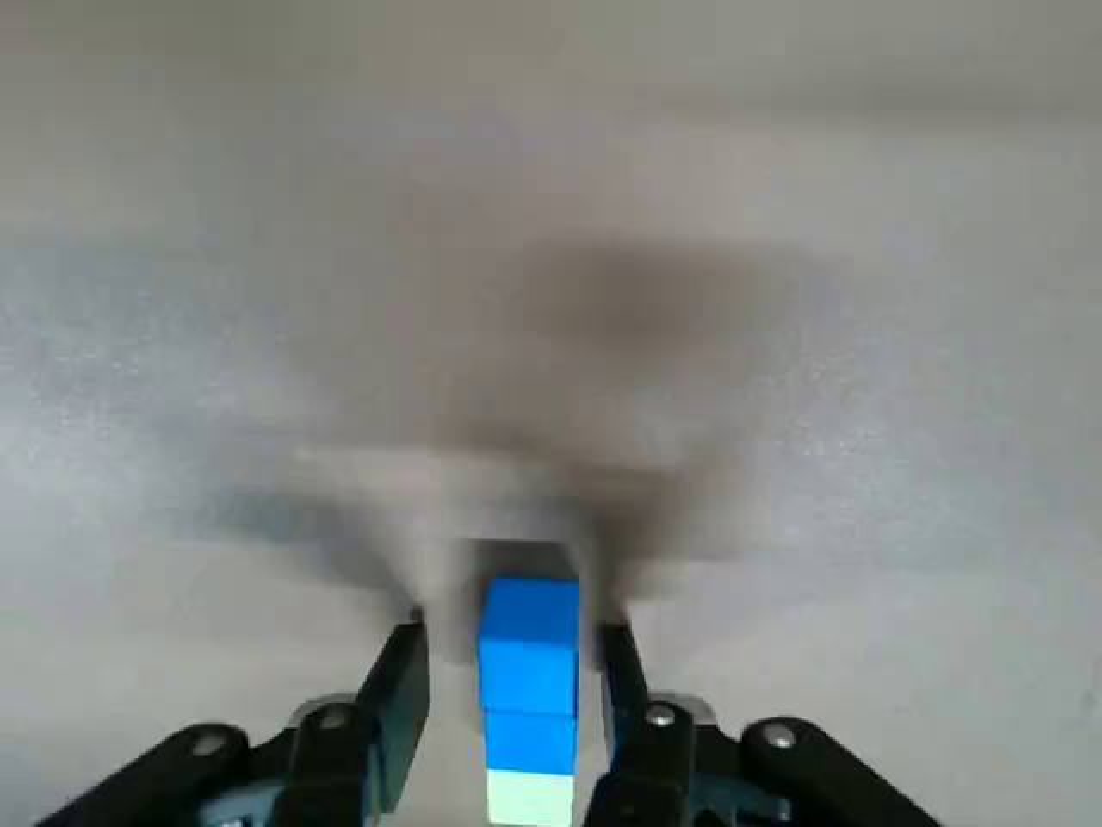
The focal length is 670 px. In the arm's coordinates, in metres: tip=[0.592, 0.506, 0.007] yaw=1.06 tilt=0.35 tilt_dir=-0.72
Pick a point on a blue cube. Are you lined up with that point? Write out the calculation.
Blue cube: pixel (529, 641)
Going straight down, the gripper lands at: (516, 650)
Error right in the picture: about 0.006 m
Error up in the picture: about 0.023 m
Picture right, in the arm's axes = (cos(yaw), sin(yaw)) = (cos(1.06), sin(1.06)) = (0.489, 0.872)
Picture up, in the arm's axes = (-sin(yaw), cos(yaw)) = (-0.872, 0.489)
Move = error right * picture right + error up * picture up = 0.006 * (0.489, 0.872) + 0.023 * (-0.872, 0.489) = (-0.017, 0.016) m
Goal = tip + move = (0.592, 0.506) + (-0.017, 0.016) = (0.575, 0.522) m
Distance to move = sqrt((-0.017)^2 + 0.016^2) = 0.023 m
Lined up (within 0.02 m)? 0.023 >= 0.02, so no
